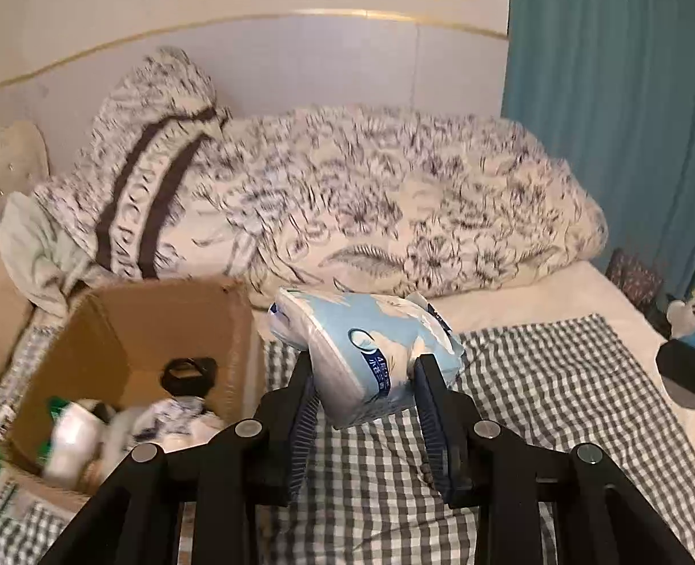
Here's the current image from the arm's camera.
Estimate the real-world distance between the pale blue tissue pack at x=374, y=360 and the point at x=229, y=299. Around 319 millimetres.
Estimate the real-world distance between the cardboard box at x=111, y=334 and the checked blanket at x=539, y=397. Around 587 millimetres.
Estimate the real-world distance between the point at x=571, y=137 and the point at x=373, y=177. Around 1112 millimetres.
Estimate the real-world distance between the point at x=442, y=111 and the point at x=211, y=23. Around 890 millimetres.
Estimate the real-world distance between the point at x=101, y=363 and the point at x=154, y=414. Around 119 millimetres.
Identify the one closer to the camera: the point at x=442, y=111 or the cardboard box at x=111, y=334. The cardboard box at x=111, y=334 sits closer.
